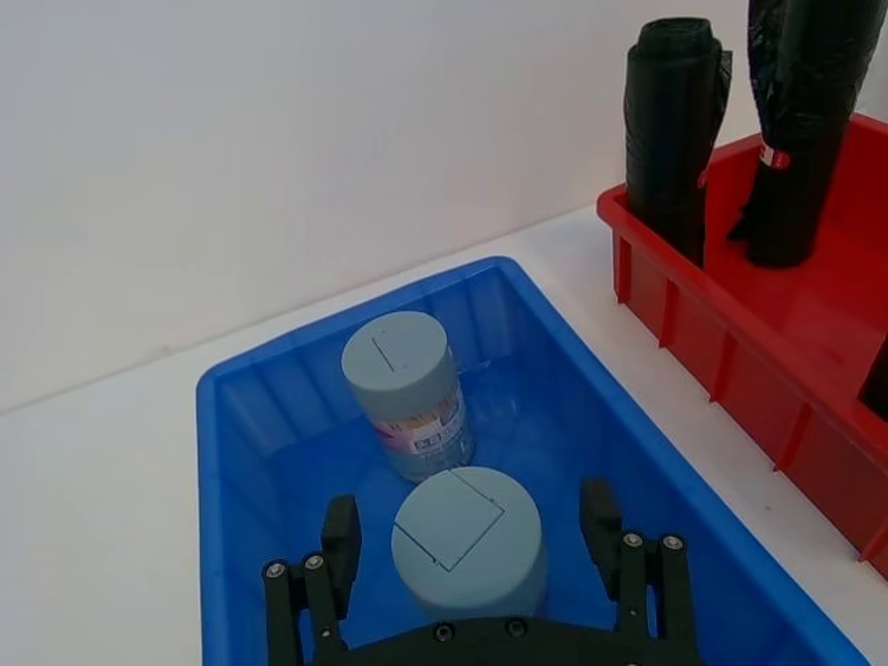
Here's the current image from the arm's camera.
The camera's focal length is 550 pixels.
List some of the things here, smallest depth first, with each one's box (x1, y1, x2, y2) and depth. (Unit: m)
red plastic bin: [598, 115, 888, 577]; 0.217 m
jar with grey lid: [341, 311, 475, 483]; 0.230 m
black plastic bag roll: [624, 18, 731, 266]; 0.241 m
black plastic bag roll: [730, 0, 888, 268]; 0.266 m
blue plastic bin: [197, 258, 867, 666]; 0.303 m

